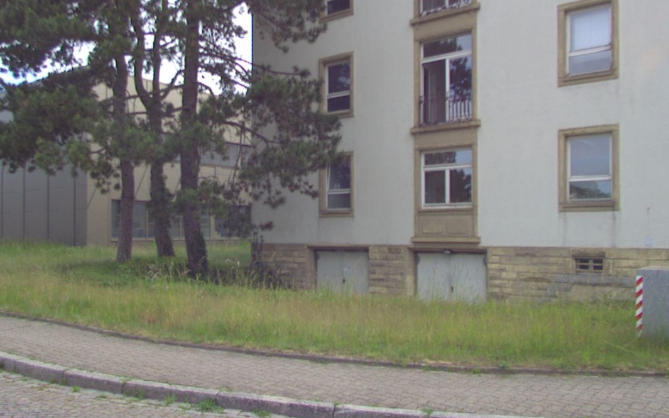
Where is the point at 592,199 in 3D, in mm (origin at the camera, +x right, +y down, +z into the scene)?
(7025, -241, 17968)

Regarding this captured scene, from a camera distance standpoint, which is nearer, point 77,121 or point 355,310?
point 355,310

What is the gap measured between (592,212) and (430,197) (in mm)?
5975

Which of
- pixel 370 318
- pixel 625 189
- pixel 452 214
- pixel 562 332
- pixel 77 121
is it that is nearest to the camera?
pixel 562 332

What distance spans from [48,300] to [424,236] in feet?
40.6

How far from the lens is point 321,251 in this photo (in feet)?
76.9

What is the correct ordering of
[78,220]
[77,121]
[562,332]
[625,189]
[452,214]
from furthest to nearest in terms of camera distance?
1. [78,220]
2. [452,214]
3. [625,189]
4. [77,121]
5. [562,332]

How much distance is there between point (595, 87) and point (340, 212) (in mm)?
9061

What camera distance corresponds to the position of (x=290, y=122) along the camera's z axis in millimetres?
17374

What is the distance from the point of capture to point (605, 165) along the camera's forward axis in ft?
66.8

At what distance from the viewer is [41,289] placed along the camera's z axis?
13.1m

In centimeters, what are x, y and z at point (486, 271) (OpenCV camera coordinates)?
(464, 189, 1979)

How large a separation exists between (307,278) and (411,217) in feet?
15.9

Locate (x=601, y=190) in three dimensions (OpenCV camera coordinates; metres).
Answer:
(8.33, -0.57, 20.59)

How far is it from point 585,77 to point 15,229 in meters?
32.1

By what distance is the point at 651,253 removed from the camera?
1692cm

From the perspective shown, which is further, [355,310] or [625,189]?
[625,189]

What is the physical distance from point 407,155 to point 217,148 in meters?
7.26

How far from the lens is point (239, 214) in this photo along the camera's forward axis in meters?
17.9

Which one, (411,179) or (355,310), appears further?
(411,179)

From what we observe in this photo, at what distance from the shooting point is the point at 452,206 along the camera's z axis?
20.3 metres

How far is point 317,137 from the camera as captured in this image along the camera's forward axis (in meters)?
19.9

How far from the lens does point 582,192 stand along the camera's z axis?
20804mm
